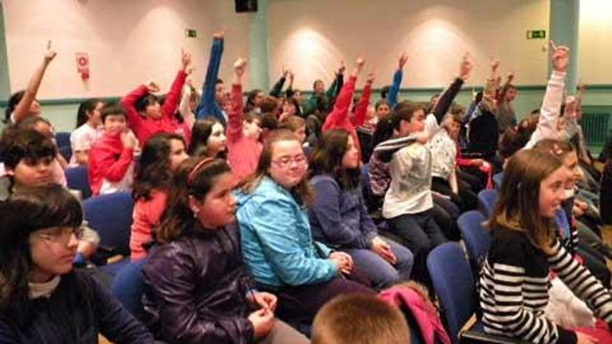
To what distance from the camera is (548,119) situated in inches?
147

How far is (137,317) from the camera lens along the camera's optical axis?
206 cm

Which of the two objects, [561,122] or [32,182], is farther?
[561,122]

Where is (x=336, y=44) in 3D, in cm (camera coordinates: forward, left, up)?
(1186, -59, 248)

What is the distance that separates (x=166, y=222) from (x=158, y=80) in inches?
304

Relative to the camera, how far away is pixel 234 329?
2098mm

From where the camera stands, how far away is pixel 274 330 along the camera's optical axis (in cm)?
231

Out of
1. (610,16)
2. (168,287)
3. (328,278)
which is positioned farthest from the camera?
(610,16)

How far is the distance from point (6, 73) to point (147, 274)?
613 cm

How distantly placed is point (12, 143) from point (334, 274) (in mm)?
1546

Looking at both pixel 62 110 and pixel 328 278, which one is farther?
pixel 62 110

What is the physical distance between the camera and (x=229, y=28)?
37.0 ft

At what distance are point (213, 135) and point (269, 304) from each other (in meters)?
1.94

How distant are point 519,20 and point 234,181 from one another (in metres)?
9.05

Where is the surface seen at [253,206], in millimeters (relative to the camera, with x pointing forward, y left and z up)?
(2604, 224, -146)

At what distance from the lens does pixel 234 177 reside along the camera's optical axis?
7.83 feet

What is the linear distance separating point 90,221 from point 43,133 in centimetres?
51

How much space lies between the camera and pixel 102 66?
8.57 metres

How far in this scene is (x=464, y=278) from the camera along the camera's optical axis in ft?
8.24

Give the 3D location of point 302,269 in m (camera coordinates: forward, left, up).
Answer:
(2.56, 0.02, -0.41)

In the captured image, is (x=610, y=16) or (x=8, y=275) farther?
(x=610, y=16)

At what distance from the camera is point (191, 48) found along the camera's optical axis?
33.6 feet

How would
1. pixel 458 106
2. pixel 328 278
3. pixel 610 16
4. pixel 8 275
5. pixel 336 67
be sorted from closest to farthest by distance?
1. pixel 8 275
2. pixel 328 278
3. pixel 458 106
4. pixel 610 16
5. pixel 336 67
